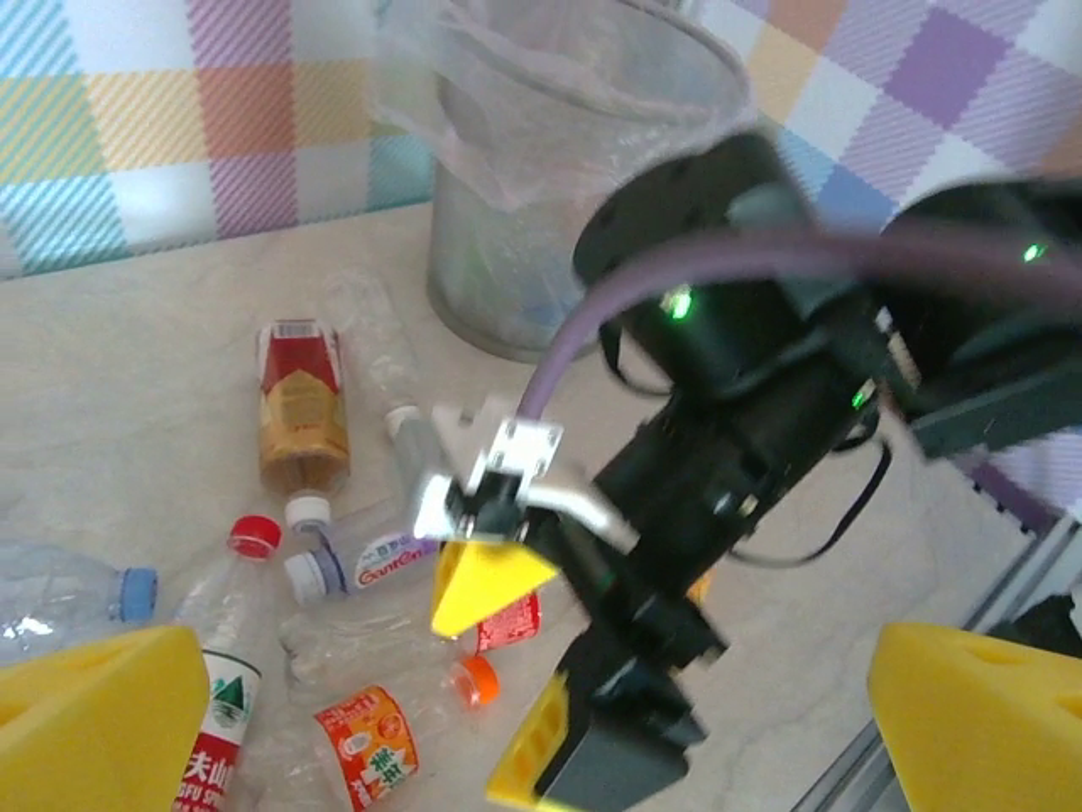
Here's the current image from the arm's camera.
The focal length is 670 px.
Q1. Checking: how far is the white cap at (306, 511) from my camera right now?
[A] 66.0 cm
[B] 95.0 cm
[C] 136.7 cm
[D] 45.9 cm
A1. [D]

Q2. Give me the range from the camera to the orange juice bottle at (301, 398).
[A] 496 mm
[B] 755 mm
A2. [A]

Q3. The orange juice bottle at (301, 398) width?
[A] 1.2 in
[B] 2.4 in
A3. [B]

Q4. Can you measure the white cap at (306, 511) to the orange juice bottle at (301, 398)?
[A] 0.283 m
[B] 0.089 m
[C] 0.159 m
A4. [B]

